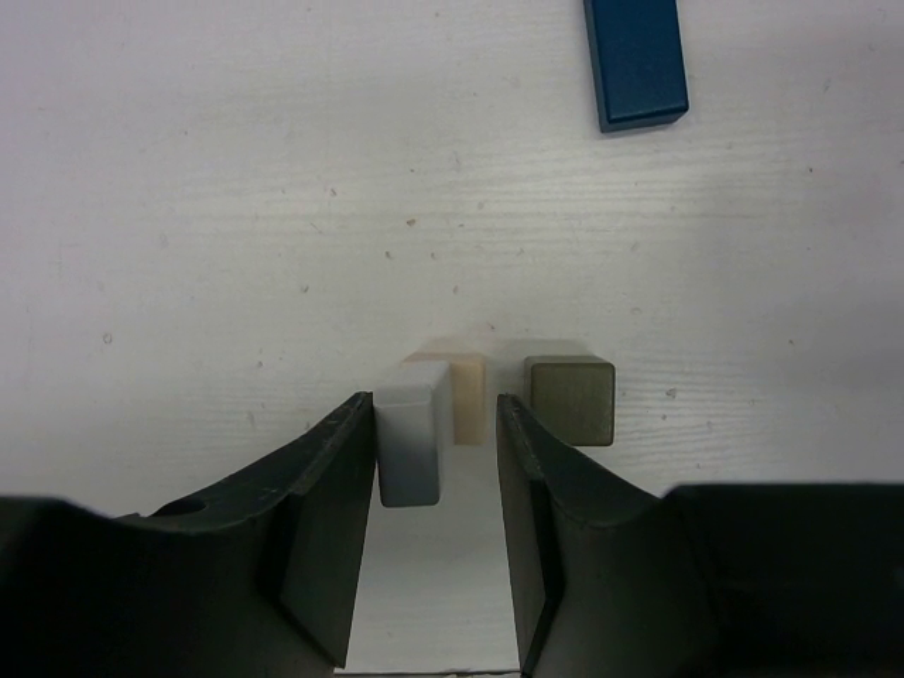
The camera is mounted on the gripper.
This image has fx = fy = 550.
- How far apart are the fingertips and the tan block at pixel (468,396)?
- 48 mm.
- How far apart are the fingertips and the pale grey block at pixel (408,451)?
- 16 mm.
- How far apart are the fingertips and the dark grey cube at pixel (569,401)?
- 62 mm.
